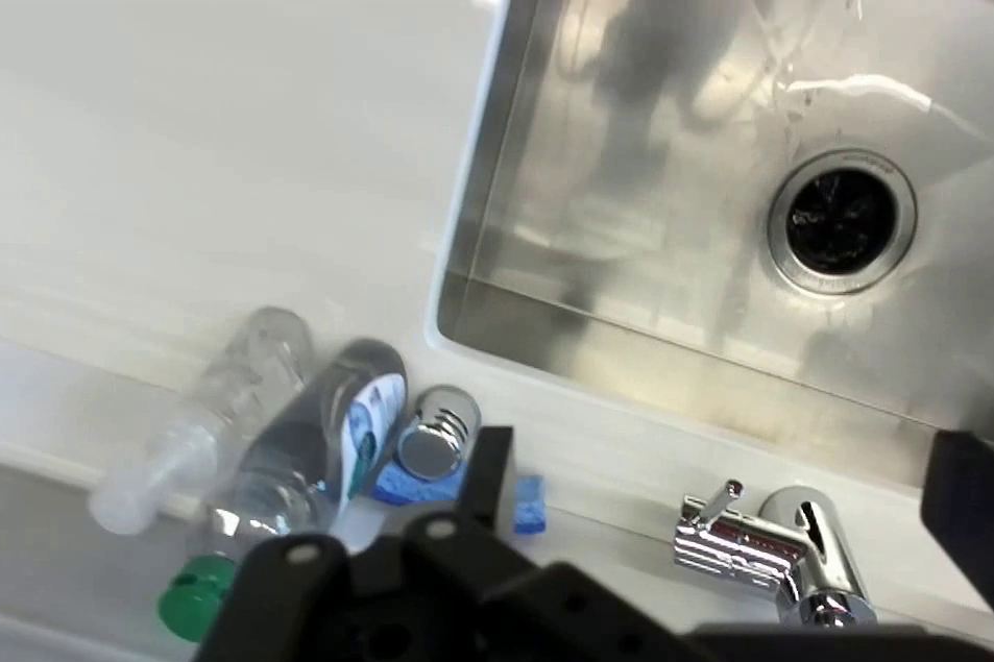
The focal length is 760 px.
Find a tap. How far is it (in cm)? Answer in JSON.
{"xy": [778, 550], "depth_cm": 46.7}
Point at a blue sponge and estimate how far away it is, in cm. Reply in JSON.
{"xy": [403, 491], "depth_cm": 47.2}
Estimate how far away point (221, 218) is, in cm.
48.4
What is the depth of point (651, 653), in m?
0.08
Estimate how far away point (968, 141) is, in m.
0.59
